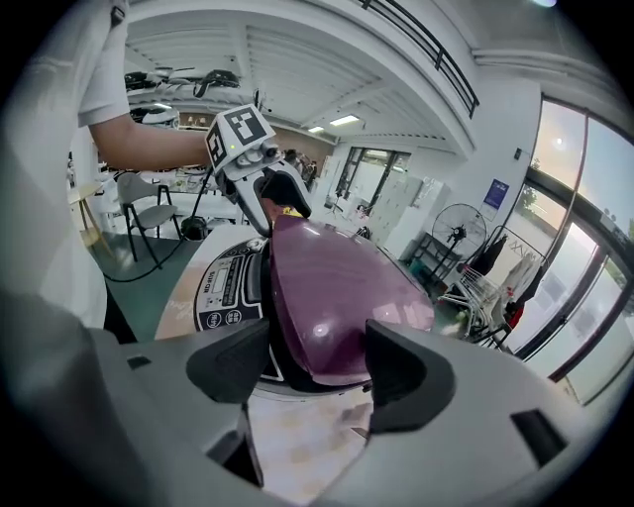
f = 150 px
**Distance of the spot at pixel (328, 208) from camera < 200 centimeters? Answer in JSON.**
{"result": false}

**Distance of the spot at pixel (236, 158) from camera < 10 centimeters? Answer in JSON.**
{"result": false}

**Distance of the spot at pixel (393, 210) from camera < 140 centimeters? Answer in JSON.**
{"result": false}

